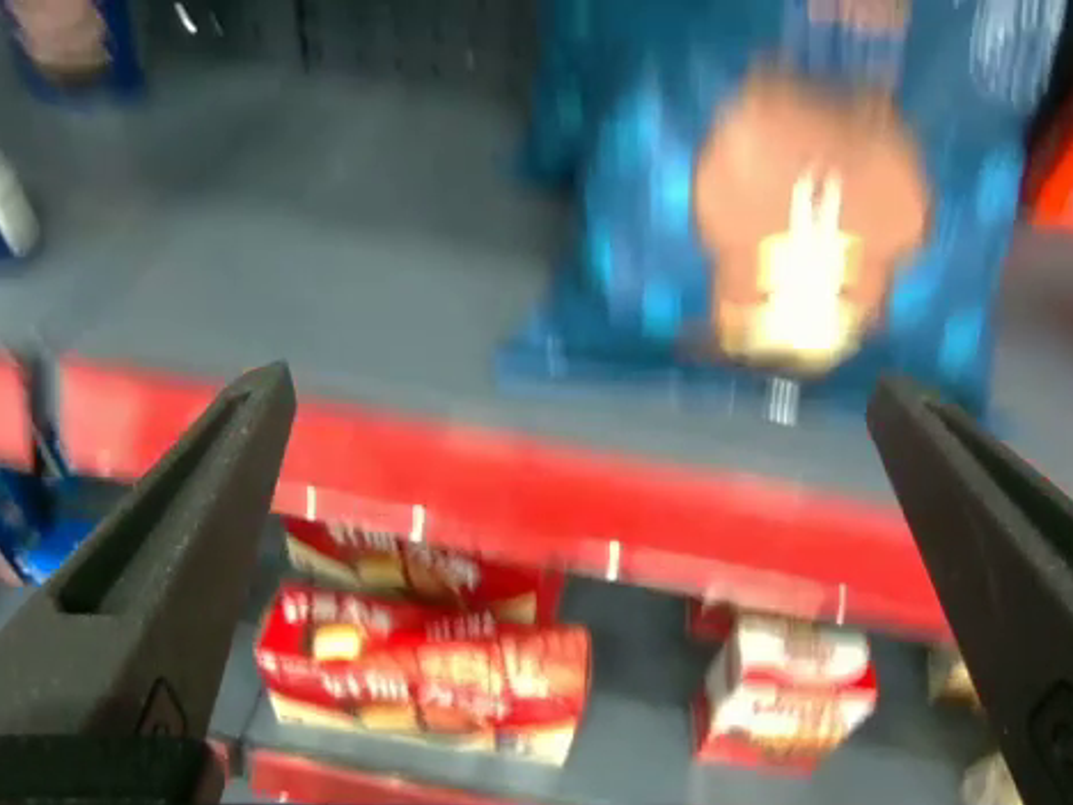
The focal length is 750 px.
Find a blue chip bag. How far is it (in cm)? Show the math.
Pixel: (803, 161)
Opposite edges: (582, 158), (1011, 223)
Span in pixels = sqrt((1011 - 582)**2 + (223 - 158)**2) = 434 px
True span ~ 16.3 cm
Distance = focal length * true span / span in pixels = 750 * 16.3 / 434 = 28.2 cm
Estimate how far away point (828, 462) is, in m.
0.30
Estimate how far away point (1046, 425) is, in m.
0.32
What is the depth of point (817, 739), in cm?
58.5
